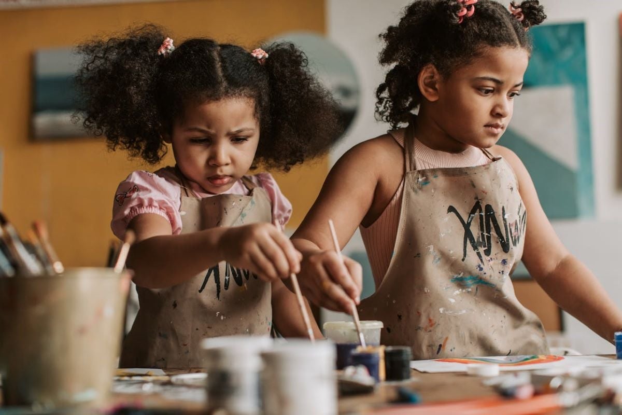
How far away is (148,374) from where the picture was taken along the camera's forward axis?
102 cm

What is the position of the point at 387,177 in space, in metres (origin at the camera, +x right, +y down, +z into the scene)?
(0.15, -0.06, 1.40)

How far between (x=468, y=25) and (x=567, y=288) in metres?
0.58

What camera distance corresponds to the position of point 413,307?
4.38 feet

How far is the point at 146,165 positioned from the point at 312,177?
179 cm

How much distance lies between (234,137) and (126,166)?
7.80ft

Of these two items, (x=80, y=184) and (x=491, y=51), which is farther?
(x=80, y=184)

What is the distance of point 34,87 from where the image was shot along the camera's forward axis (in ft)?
12.0

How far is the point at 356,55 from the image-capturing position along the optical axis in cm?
342

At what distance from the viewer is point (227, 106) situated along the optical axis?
4.38 ft

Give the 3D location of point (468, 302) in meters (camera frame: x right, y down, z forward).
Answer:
(0.31, 0.18, 1.35)

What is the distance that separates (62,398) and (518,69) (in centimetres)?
102

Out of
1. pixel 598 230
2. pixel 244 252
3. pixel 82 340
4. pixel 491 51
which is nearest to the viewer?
pixel 82 340

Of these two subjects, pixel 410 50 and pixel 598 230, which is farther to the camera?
pixel 598 230

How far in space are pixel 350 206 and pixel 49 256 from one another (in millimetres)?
709

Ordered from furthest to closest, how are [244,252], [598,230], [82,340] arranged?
[598,230] → [244,252] → [82,340]

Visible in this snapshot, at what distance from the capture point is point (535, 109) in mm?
3273

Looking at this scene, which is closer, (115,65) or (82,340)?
(82,340)

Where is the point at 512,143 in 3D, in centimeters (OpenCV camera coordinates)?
(95, -30, 328)

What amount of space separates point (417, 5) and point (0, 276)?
107cm

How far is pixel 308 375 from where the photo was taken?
25.5 inches

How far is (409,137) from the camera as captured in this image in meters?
1.46

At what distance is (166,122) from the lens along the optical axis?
4.66ft
